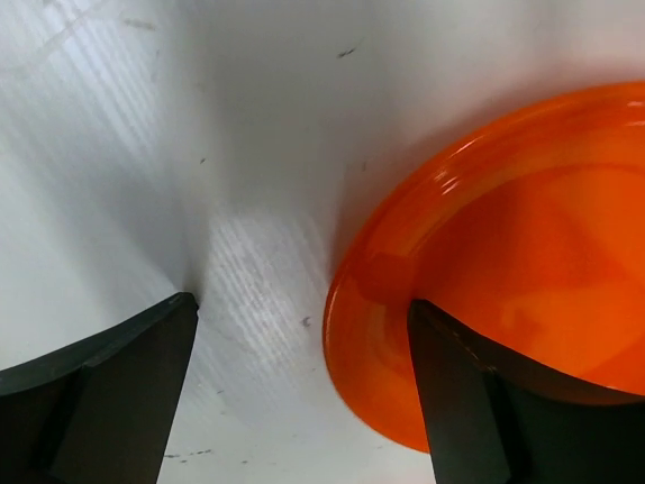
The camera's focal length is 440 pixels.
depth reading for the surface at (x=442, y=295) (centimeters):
15
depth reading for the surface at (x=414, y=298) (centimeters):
15
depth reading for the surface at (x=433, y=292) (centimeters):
15
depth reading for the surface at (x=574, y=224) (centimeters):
13
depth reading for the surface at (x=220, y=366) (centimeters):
17
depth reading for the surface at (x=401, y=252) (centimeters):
14
